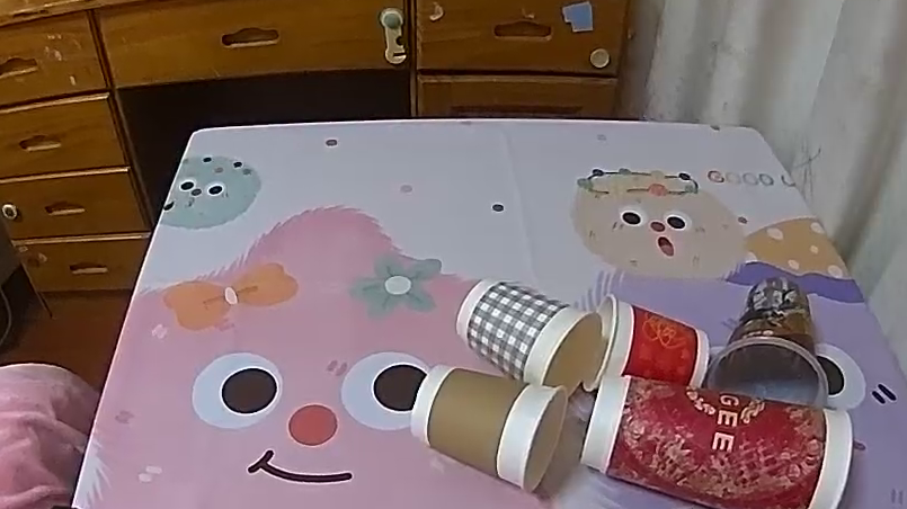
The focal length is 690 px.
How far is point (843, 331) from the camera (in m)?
0.55
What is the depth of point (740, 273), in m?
0.60
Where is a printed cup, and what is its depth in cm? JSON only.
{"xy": [541, 340], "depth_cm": 47.1}
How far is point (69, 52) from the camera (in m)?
1.09
